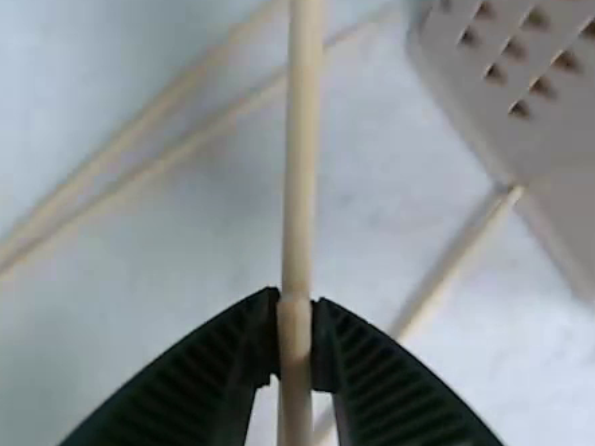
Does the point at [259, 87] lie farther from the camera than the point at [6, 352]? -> yes
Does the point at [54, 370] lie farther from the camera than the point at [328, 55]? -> no
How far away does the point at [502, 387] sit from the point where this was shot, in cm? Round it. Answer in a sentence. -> The point at [502, 387] sits 22 cm from the camera.
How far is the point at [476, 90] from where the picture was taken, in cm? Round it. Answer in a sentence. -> The camera's distance to the point at [476, 90] comes out to 22 cm.
